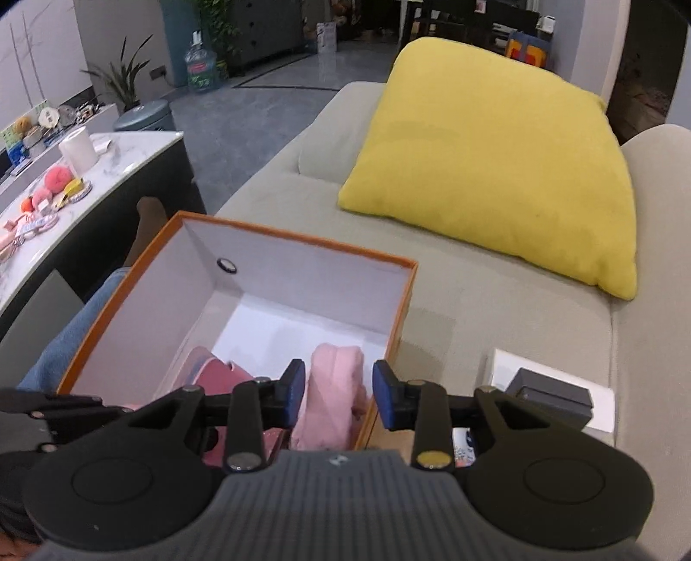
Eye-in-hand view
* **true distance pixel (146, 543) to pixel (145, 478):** 1.6 centimeters
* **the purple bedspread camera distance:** purple bedspread not found
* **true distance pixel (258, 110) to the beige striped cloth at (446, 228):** not in the image
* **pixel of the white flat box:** (600, 395)
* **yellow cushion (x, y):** (497, 164)
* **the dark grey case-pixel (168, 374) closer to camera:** the dark grey case
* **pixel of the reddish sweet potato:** not in this picture
